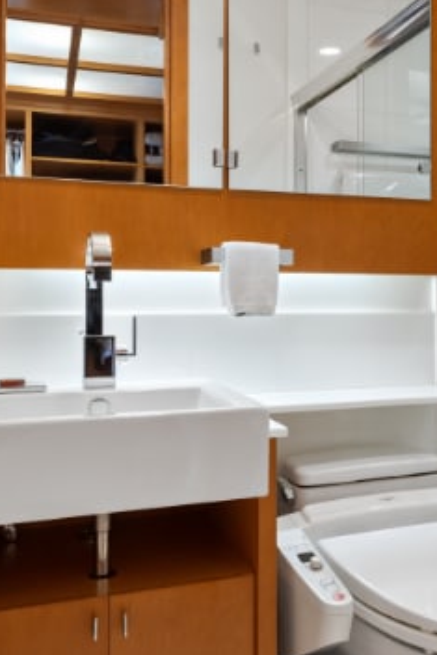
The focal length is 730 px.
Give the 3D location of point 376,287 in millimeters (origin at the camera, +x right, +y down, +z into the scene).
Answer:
(452, -115, 2037)

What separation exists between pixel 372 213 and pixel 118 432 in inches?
40.5

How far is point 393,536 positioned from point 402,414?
476 millimetres

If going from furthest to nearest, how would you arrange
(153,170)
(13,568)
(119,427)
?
(153,170)
(13,568)
(119,427)

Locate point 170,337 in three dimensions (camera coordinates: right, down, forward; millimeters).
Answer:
(-113, 22, 1826)

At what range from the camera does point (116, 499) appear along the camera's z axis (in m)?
1.25

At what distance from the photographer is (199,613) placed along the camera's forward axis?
1411 millimetres

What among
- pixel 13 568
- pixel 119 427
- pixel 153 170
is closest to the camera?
pixel 119 427

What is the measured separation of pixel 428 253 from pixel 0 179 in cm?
112

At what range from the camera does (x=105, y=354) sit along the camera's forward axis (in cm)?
163

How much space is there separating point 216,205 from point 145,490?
0.81 metres

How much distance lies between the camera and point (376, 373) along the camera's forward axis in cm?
198

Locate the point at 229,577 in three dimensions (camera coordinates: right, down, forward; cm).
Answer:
(3, 47, 143)

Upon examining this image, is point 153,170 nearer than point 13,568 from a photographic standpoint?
No

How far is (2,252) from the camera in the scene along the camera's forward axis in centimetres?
171

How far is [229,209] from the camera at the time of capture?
1834 mm

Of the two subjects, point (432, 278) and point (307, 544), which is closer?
point (307, 544)

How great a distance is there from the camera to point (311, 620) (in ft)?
4.56

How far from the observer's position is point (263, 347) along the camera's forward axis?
189 centimetres

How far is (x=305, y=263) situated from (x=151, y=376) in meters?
0.49

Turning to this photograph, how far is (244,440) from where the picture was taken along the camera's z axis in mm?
1310

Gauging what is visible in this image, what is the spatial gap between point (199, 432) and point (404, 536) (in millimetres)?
611

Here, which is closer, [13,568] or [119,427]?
[119,427]
